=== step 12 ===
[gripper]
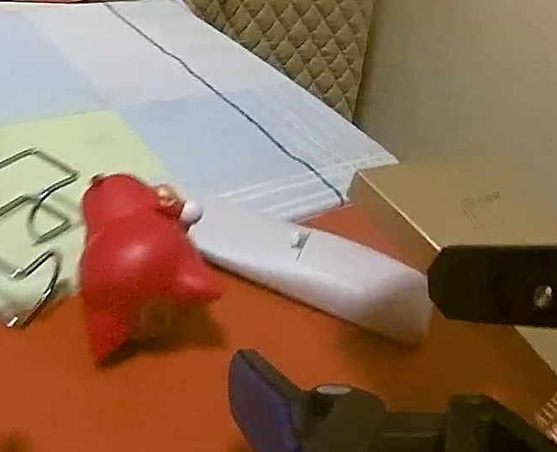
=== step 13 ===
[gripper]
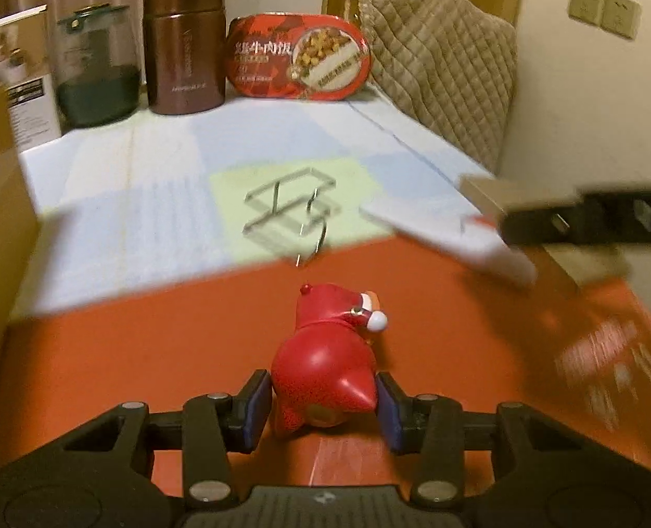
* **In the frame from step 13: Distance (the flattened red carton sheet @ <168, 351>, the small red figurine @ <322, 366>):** 103 millimetres
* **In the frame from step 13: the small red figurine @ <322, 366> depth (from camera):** 133 millimetres
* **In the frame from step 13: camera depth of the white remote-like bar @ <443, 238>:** 273 millimetres
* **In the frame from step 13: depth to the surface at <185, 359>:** 190 millimetres
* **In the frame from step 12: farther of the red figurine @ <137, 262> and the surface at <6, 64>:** The surface at <6, 64>
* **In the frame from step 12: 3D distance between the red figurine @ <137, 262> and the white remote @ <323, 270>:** 87 millimetres
